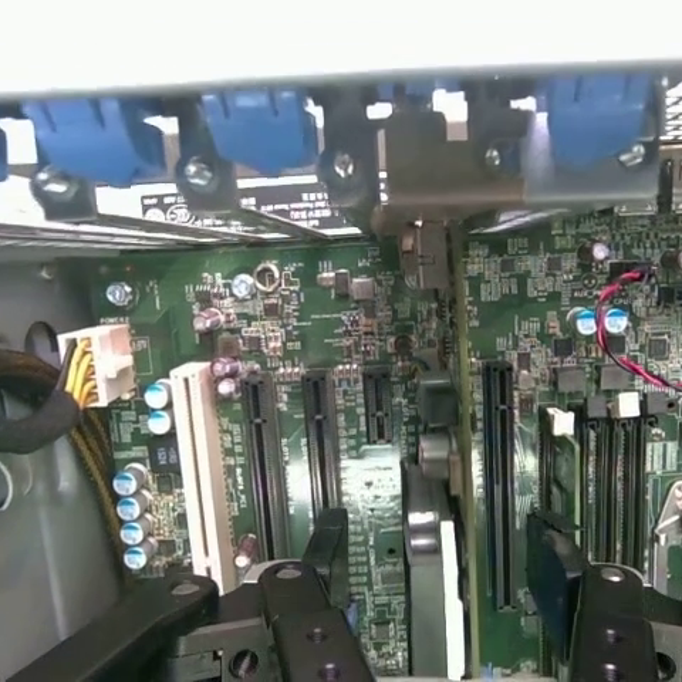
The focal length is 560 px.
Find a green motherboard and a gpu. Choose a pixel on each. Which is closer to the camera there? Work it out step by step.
Green motherboard: pixel (672, 357), depth ≈ 19.6 cm
Gpu: pixel (434, 604), depth ≈ 12.7 cm
Depths: 12.7 < 19.6
Closer to the camera: gpu
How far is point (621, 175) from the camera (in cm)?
8.0
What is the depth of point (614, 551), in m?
0.20
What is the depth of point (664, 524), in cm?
20.4
